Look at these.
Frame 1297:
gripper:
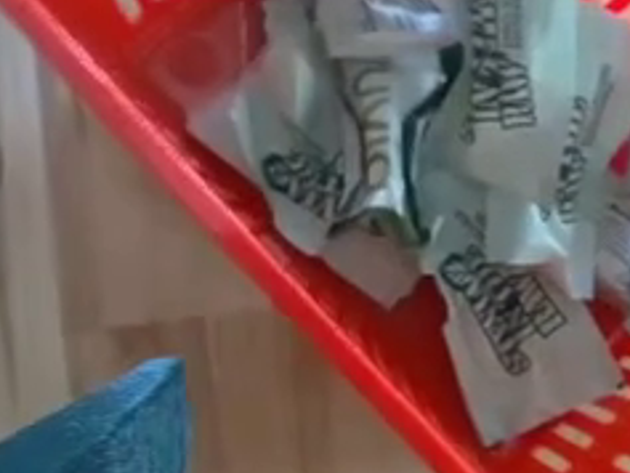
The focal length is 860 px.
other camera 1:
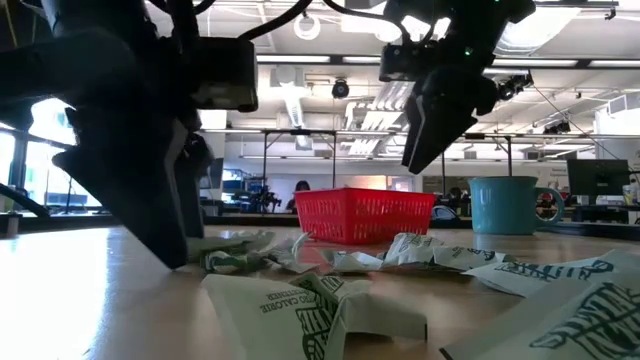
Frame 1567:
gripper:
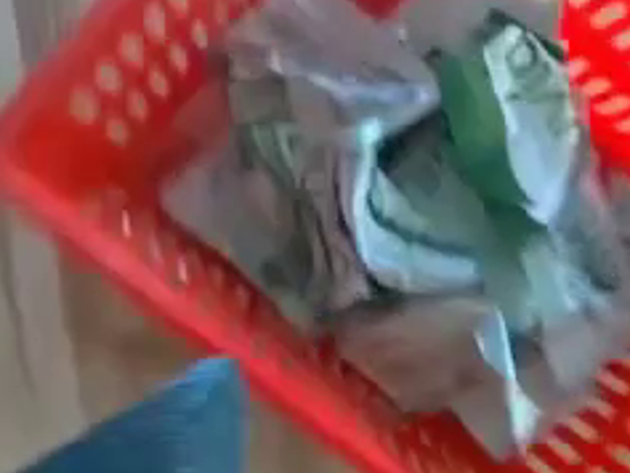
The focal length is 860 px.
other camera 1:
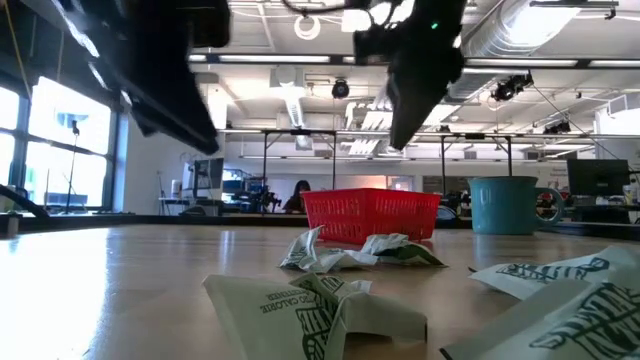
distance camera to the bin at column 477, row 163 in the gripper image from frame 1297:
16.9 centimetres
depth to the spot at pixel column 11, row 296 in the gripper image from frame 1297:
18.7 centimetres
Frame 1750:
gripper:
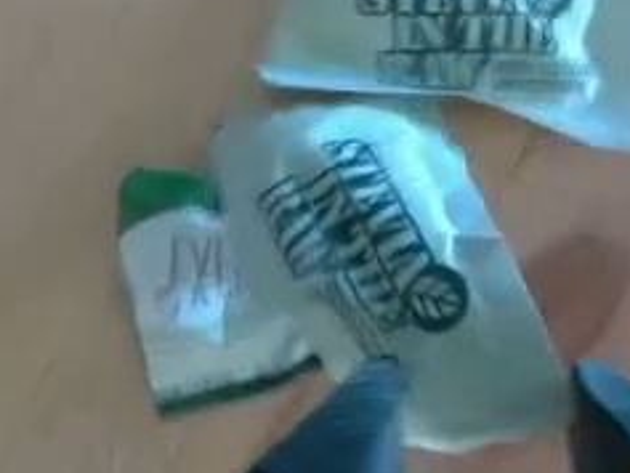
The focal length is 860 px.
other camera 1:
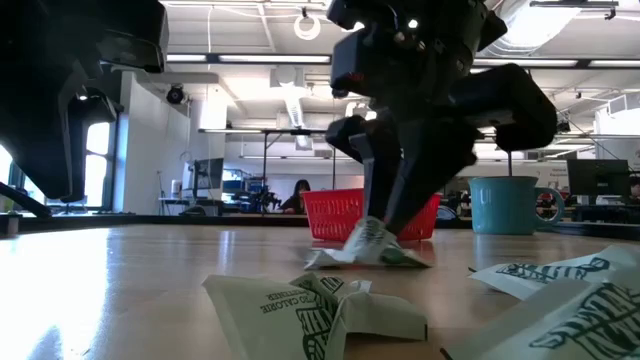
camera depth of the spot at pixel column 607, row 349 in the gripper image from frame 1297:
17.6 centimetres
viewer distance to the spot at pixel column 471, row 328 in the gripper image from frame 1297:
18.0 centimetres
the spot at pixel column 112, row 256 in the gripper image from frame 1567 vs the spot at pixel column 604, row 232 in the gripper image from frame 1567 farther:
the spot at pixel column 604, row 232 in the gripper image from frame 1567
